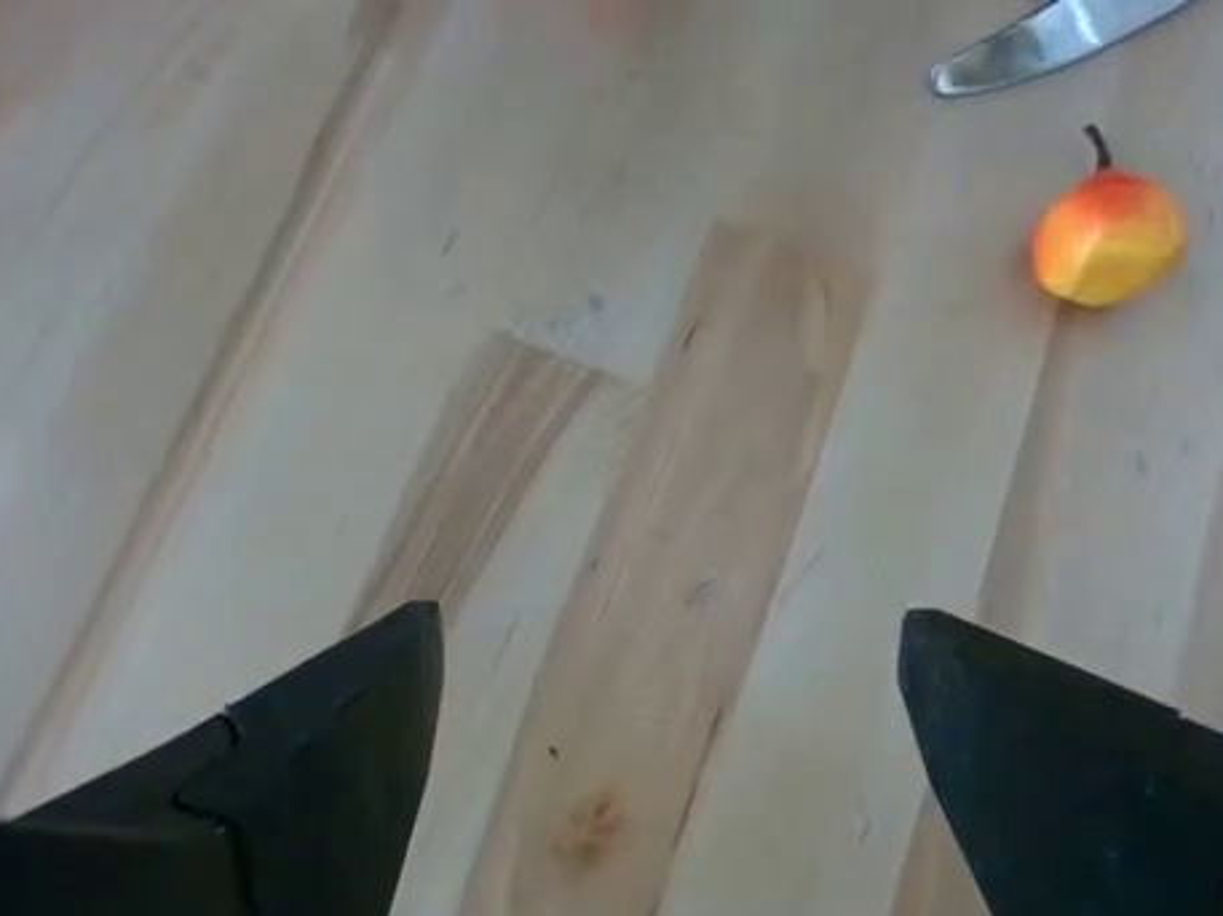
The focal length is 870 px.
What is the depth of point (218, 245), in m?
0.214
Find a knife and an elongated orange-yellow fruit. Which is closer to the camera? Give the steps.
Knife: at (1026, 62), depth ~ 22.6 cm
Elongated orange-yellow fruit: at (1114, 229), depth ~ 18.8 cm
Compare the depths: 18.8 < 22.6
Closer: elongated orange-yellow fruit
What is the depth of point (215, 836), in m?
0.056
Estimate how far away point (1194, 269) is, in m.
0.214
